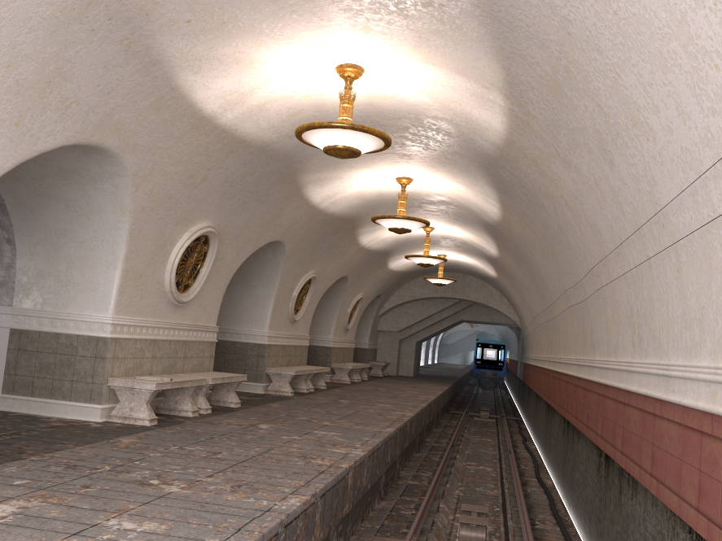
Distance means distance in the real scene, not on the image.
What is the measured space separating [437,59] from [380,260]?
44.3ft

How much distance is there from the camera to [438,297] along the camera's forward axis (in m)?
26.5

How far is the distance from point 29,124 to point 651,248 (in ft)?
16.6

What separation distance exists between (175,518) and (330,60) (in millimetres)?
4780

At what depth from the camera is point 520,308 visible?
22.3 m

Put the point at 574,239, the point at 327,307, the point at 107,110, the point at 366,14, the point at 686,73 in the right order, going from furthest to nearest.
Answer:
the point at 327,307
the point at 574,239
the point at 107,110
the point at 366,14
the point at 686,73

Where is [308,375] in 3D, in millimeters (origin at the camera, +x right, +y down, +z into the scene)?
(-1128, 2277, 15631)

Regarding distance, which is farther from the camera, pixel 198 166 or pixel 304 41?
pixel 198 166

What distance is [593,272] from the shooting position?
777 cm

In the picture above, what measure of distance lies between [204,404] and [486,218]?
6.31 m

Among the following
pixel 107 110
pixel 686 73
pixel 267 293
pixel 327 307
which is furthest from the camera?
pixel 327 307

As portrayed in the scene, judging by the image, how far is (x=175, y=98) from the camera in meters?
7.28

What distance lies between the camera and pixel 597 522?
7.98 m

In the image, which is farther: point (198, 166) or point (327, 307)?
point (327, 307)

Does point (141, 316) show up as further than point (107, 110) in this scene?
Yes

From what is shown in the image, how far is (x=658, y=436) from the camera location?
5048mm

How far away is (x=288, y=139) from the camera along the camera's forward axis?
9503 millimetres

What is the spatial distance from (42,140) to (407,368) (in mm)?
23387

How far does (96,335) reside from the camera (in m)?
8.45

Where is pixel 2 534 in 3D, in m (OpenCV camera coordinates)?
(-1.90, 1.40, 3.84)

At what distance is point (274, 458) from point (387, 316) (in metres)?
20.7

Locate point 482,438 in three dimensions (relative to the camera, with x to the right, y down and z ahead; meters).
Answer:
(3.33, 4.61, 19.71)

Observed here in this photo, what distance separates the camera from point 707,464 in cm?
388
